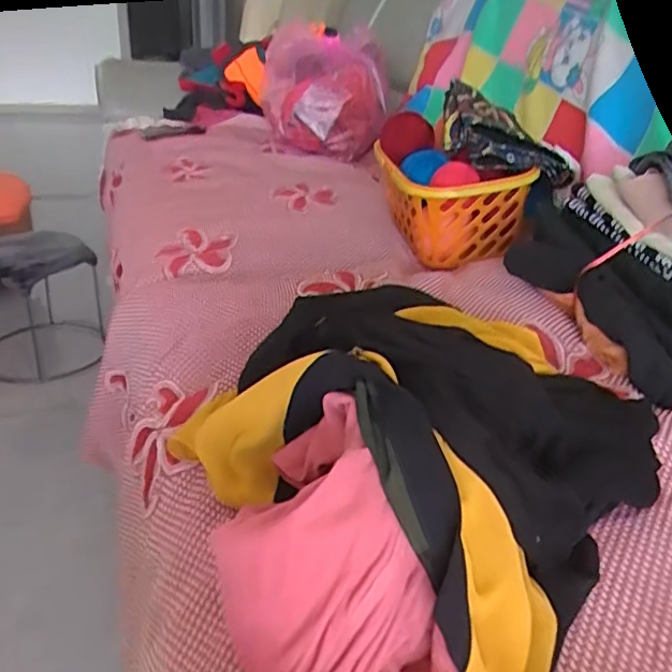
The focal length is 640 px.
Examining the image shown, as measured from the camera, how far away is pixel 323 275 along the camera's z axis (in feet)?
2.80

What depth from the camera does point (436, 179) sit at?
3.244ft

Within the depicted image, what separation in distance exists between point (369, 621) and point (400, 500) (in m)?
0.06

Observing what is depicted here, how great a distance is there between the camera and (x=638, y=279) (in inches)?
27.74

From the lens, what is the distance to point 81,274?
1488mm

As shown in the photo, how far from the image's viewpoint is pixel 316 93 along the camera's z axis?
5.093 feet

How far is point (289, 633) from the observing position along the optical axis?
13.31 inches

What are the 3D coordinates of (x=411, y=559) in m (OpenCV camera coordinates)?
(0.042, 0.123, 0.354)

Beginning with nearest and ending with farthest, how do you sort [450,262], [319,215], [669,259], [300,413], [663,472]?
1. [300,413]
2. [663,472]
3. [669,259]
4. [450,262]
5. [319,215]

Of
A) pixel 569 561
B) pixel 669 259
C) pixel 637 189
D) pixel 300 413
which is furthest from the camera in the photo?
pixel 637 189

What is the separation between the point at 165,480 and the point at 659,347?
50.0 centimetres

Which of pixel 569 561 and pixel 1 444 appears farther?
pixel 1 444

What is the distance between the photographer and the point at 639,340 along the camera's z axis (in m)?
0.67

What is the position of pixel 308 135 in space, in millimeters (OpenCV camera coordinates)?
(-66, -482, 1550)

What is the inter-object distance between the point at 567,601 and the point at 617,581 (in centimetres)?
6.0

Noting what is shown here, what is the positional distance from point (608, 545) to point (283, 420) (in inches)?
9.64

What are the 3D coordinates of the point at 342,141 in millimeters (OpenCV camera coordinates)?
(17, -480, 1584)

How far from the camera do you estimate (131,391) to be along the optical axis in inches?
36.46

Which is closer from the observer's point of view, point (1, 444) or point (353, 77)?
point (1, 444)

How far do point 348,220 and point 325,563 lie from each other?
36.89 inches

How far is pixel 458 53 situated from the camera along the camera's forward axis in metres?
1.65

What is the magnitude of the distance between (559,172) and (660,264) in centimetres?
34.3

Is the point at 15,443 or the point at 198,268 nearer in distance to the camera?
the point at 198,268
